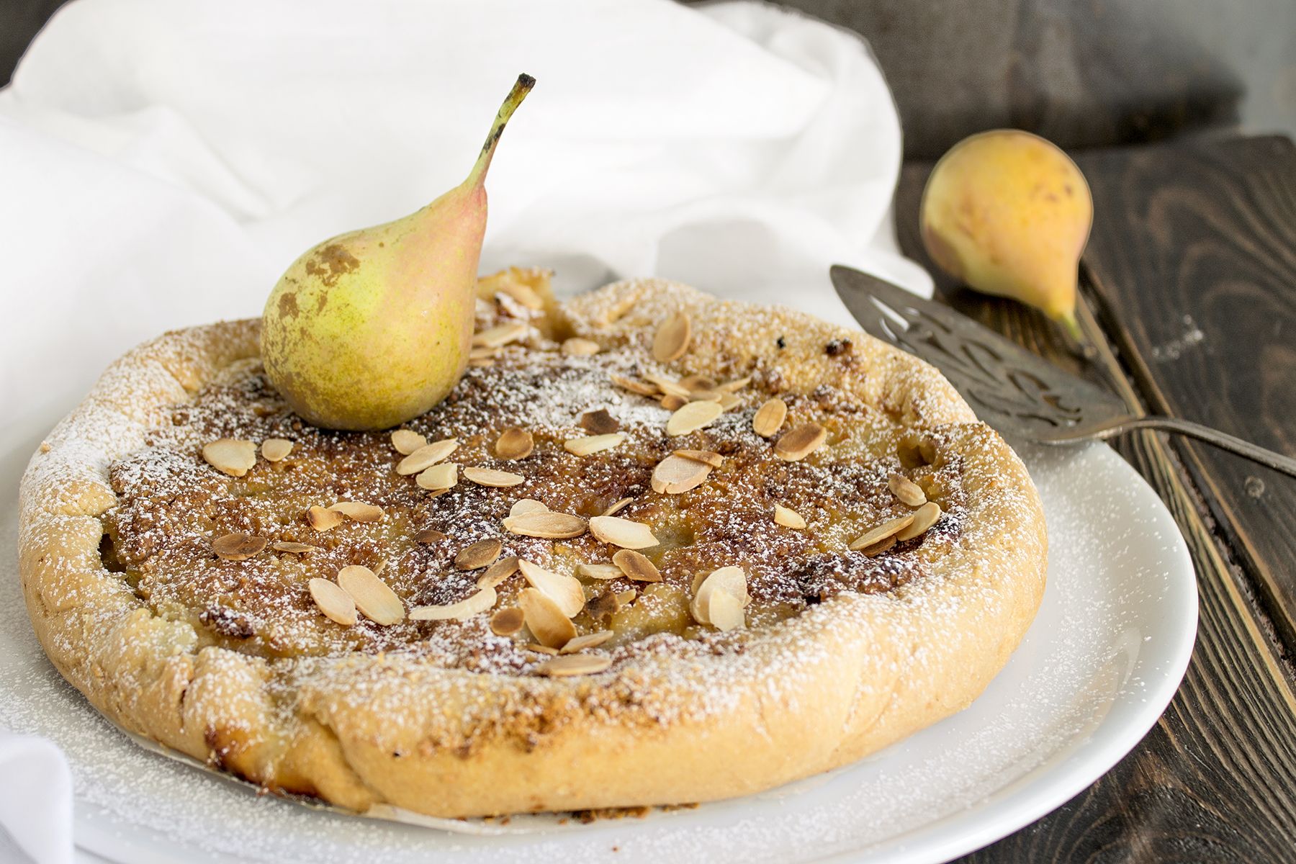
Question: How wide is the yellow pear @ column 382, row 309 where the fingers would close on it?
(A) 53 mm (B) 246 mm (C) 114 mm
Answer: A

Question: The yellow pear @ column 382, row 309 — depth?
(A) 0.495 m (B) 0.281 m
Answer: A

